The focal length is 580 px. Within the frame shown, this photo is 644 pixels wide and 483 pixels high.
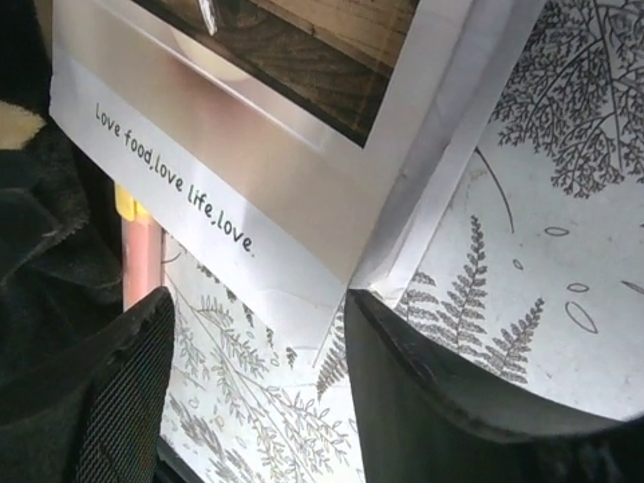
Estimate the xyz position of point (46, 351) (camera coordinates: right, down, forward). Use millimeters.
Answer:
(-136, 54, 274)

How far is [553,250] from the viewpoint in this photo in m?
0.157

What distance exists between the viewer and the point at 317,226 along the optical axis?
0.491ft

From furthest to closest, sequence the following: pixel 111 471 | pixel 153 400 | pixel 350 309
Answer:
1. pixel 350 309
2. pixel 153 400
3. pixel 111 471

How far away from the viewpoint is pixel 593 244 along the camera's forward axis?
0.149 m

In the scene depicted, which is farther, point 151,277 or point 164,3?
point 151,277

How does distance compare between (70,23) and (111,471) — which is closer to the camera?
(111,471)

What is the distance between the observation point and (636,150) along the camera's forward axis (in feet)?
0.447

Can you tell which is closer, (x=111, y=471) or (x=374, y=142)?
(x=111, y=471)

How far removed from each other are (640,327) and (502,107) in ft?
0.208

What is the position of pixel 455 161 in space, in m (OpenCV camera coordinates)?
(0.037, -0.023, 0.166)

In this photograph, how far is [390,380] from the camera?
9.6 cm

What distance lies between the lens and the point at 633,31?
0.129 metres

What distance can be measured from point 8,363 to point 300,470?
14.6 centimetres

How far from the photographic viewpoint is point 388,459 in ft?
0.324

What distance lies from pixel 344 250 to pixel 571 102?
0.209 ft

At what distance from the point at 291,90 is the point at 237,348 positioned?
0.520ft

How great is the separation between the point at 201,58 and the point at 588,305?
4.83 inches

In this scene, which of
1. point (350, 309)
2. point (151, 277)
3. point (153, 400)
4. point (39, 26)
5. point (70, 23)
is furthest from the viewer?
point (151, 277)

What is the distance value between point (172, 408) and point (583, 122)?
0.917 ft

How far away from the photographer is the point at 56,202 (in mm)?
249

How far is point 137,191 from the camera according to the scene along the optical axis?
0.655 ft

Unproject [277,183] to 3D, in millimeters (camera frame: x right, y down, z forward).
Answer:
(-12, -15, 155)
